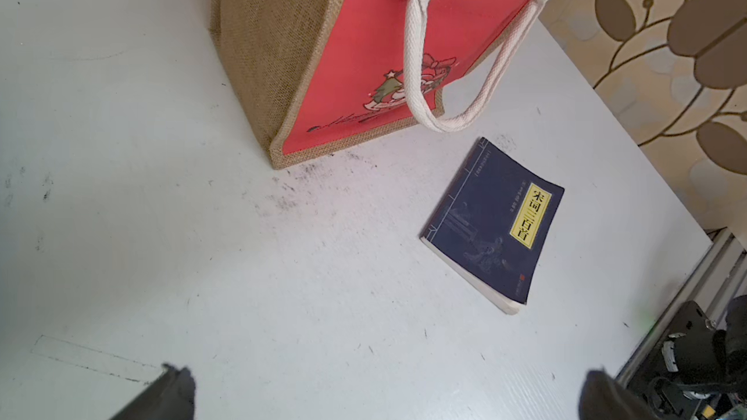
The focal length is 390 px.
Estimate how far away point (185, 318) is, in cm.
32.7
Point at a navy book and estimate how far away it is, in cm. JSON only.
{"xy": [491, 221], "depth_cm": 47.2}
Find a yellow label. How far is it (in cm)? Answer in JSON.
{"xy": [526, 223], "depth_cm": 48.8}
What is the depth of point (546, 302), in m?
0.461
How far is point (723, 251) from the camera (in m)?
0.631
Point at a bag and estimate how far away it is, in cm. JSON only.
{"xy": [344, 30], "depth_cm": 28.5}
